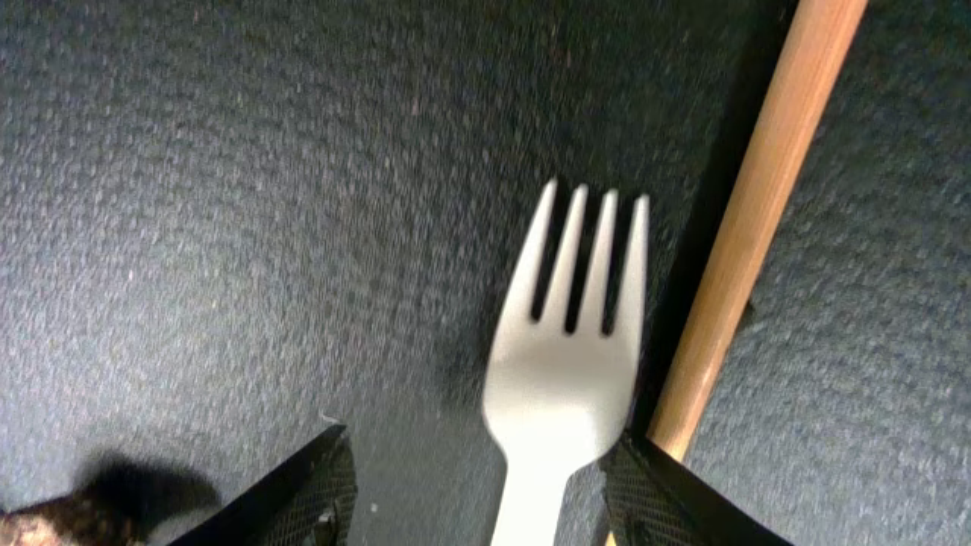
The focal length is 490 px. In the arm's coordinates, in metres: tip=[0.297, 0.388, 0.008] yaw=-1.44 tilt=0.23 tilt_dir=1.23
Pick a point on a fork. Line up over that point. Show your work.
Fork: at (562, 373)
Spot straight below the gripper: (492, 415)
Error right in the image ≈ 0.014 m
Error up in the image ≈ 0.012 m
Image right, in the arm's axes = (cos(yaw), sin(yaw)) = (cos(-1.44), sin(-1.44)) = (0.130, -0.991)
Image up, in the arm's axes = (-sin(yaw), cos(yaw)) = (0.991, 0.130)
Move = error right × image right + error up × image up = 0.014 × (0.130, -0.991) + 0.012 × (0.991, 0.130) = (0.014, -0.012) m
New position = tip + move = (0.297, 0.388) + (0.014, -0.012) = (0.311, 0.376) m
Length of the move = √(0.014² + (-0.012)²) = 0.018 m
Lined up before moving (within 0.02 m)? 0.018 < 0.02, so yes
